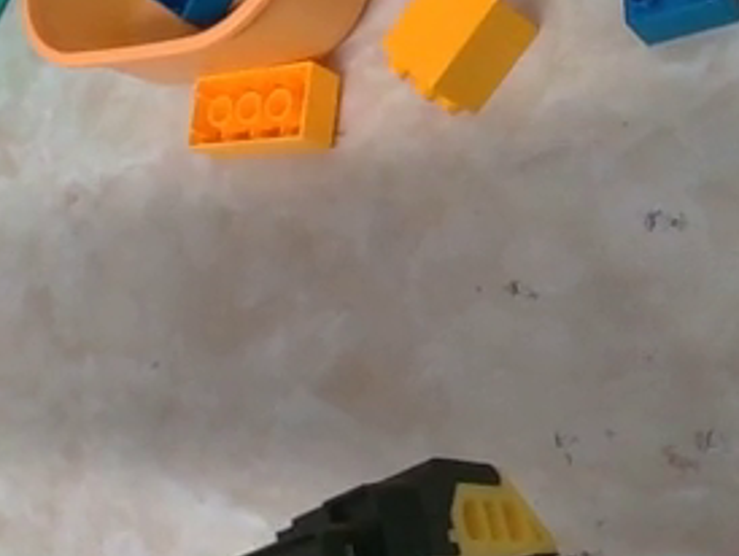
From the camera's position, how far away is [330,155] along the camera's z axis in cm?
43.2

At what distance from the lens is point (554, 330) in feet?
1.184

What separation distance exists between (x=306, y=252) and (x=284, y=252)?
0.036 feet

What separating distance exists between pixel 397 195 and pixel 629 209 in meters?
0.093

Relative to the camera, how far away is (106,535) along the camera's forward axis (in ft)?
1.528

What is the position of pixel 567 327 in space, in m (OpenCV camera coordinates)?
(0.066, 0.017, 0.358)

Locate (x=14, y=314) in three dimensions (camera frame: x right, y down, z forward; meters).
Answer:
(-0.181, 0.019, 0.533)

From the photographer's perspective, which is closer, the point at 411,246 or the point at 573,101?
the point at 573,101

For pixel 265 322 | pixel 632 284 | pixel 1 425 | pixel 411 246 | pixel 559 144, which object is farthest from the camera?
pixel 1 425

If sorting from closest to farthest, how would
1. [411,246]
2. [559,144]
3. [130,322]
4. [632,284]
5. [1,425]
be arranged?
[632,284] → [559,144] → [411,246] → [130,322] → [1,425]

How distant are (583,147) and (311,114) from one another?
0.362ft

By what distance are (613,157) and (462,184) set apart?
5.8cm

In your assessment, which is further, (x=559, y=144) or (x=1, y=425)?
(x=1, y=425)

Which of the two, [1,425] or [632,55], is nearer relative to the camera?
[632,55]

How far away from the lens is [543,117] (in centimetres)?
37.8

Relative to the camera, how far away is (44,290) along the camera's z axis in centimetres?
52.2

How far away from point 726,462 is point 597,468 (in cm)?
4.1

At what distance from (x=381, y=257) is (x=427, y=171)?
0.121ft

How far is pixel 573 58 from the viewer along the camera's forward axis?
1.235 feet

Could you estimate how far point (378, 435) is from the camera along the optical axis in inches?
15.47

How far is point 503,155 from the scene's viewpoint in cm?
38.5

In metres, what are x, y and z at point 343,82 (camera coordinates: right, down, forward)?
(-0.011, -0.080, 0.434)

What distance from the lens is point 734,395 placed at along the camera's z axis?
323 mm
